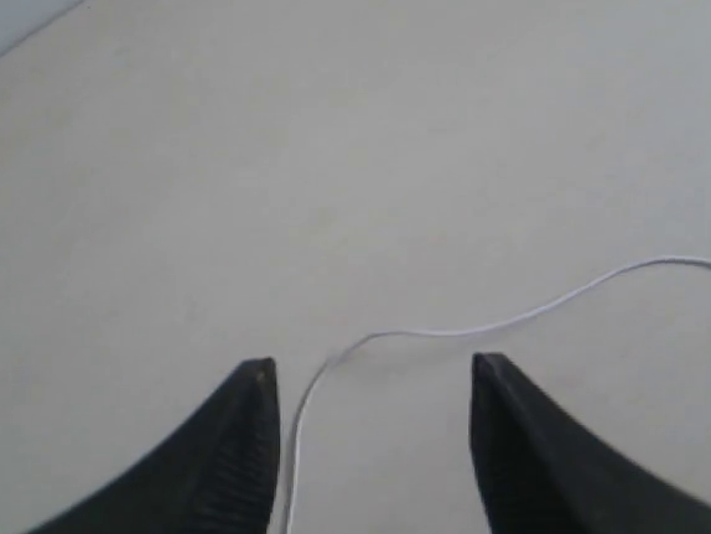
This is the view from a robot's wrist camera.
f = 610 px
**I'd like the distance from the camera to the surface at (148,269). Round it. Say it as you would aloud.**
twenty-eight centimetres

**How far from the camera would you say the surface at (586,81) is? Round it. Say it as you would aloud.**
twenty-eight centimetres

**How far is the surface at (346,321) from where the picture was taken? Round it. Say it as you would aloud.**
twenty-seven centimetres

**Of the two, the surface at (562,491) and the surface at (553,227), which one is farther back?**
the surface at (553,227)

